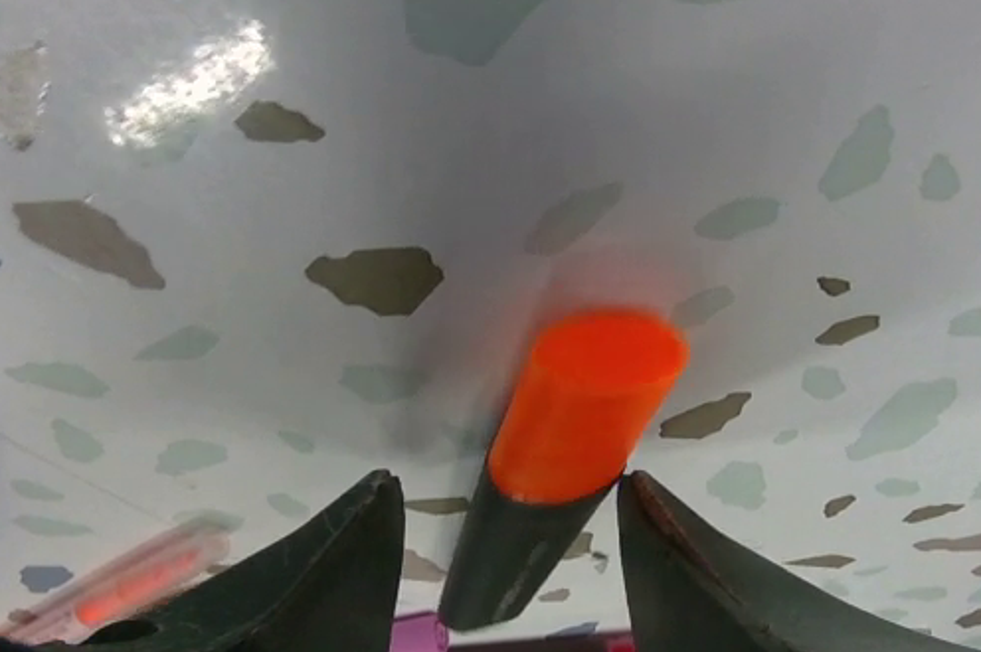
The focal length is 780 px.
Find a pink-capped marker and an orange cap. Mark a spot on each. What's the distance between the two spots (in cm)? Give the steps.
Pink-capped marker: pixel (418, 639), depth ≈ 22.1 cm
Orange cap: pixel (600, 372), depth ≈ 11.8 cm
Difference across the image ≈ 8.3 cm
Depth difference = 22.1 − 11.8 = 10.3 cm
Distance = √(difference across the image² + depth difference²) = √(8.3² + 10.3²) = 13.2 cm
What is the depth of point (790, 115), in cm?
9.7
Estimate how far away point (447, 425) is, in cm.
14.9
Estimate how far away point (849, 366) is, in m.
0.14
